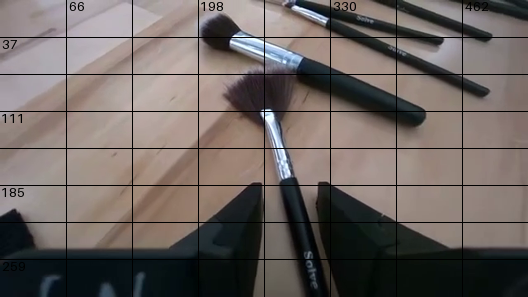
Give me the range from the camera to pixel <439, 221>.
Roughly 93 millimeters
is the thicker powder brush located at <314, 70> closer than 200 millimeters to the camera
Yep
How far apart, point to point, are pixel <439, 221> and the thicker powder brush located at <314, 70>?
Roughly 86 millimeters
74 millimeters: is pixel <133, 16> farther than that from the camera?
Yep
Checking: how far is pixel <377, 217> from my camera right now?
Roughly 74 millimeters
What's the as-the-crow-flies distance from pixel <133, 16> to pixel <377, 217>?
Roughly 180 millimeters
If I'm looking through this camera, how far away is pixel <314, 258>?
Roughly 87 millimeters
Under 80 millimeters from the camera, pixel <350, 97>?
Nope
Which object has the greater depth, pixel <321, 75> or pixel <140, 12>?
Pixel <140, 12>
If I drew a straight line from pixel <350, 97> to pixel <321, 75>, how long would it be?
Roughly 18 millimeters
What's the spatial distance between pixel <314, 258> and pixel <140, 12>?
Roughly 179 millimeters
